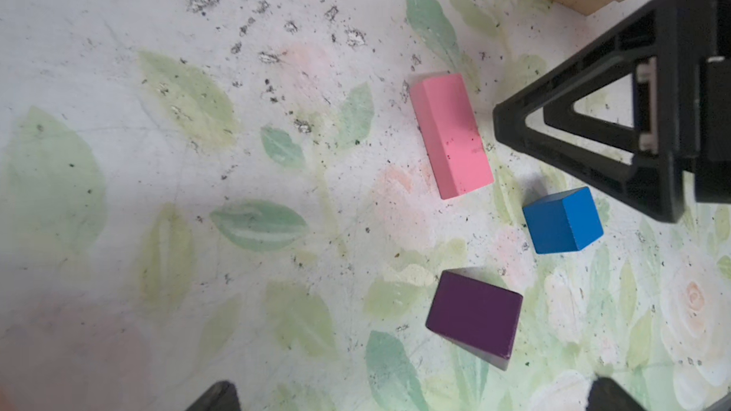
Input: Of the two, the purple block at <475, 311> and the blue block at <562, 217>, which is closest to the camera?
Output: That's the purple block.
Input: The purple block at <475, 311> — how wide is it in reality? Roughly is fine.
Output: 4 cm or so.
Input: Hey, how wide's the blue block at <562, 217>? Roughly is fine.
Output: 4 cm, roughly.
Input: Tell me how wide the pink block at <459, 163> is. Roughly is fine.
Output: roughly 3 cm
